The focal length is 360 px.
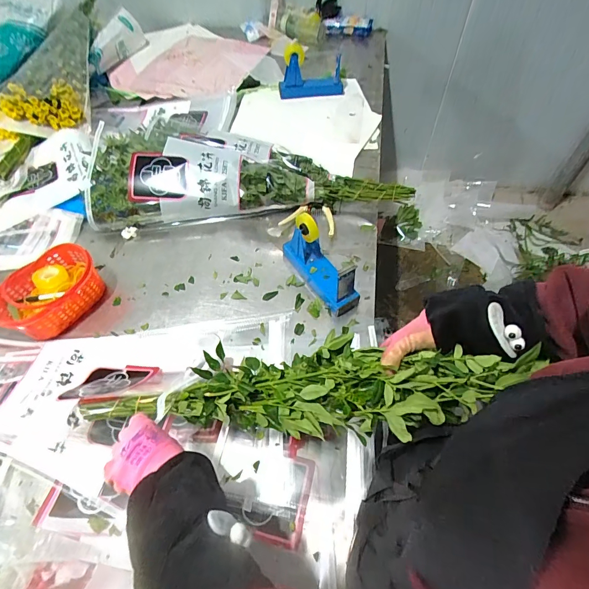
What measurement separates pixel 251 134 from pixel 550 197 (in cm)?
166.8

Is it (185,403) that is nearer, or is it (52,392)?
(185,403)

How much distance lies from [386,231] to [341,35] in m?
0.89

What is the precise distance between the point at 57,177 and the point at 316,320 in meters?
0.82

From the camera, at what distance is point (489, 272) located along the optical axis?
1766 millimetres

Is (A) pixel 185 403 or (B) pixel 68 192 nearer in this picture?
(A) pixel 185 403

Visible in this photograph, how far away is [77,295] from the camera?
2.375 feet

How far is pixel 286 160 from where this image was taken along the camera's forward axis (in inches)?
36.59

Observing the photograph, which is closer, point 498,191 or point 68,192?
point 68,192

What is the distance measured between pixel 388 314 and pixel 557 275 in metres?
1.34

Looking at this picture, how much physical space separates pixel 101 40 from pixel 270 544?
1595 millimetres

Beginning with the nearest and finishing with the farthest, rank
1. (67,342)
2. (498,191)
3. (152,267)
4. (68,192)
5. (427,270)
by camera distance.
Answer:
(67,342) < (152,267) < (68,192) < (427,270) < (498,191)

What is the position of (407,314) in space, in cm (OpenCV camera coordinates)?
(54.8, 9.5, 174.2)

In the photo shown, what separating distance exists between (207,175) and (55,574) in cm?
89.2

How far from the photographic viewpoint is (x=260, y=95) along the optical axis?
1.16 m

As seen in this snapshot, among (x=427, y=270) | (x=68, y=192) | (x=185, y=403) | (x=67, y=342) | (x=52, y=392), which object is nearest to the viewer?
(x=185, y=403)

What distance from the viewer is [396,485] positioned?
46.9 centimetres

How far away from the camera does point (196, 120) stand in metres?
1.09

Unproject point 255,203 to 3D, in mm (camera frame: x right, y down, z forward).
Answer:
(-96, -224, 886)

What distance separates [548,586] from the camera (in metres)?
0.17

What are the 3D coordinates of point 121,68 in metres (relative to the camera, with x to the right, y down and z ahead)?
(-0.618, -0.808, 1.287)

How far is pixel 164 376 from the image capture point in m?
0.66

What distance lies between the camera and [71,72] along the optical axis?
1.06m
